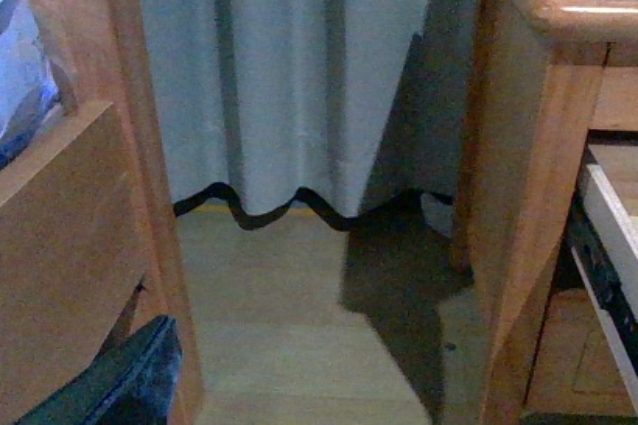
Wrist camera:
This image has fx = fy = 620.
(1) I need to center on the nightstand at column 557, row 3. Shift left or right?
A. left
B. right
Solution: B
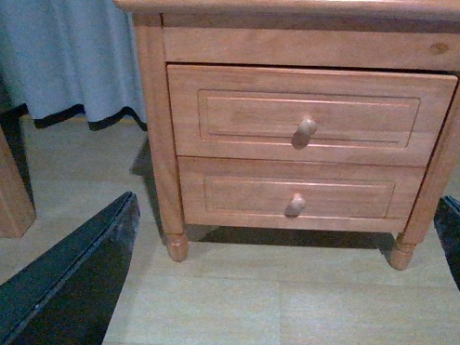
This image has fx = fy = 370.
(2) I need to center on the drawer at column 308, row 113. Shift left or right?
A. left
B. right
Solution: B
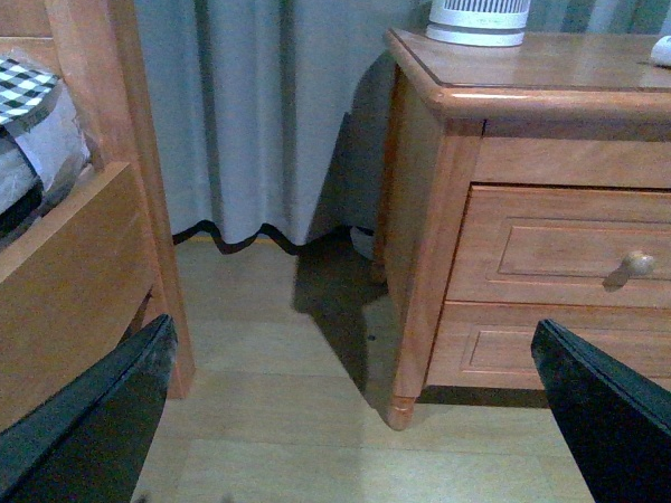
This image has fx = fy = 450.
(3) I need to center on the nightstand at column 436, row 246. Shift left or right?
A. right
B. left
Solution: A
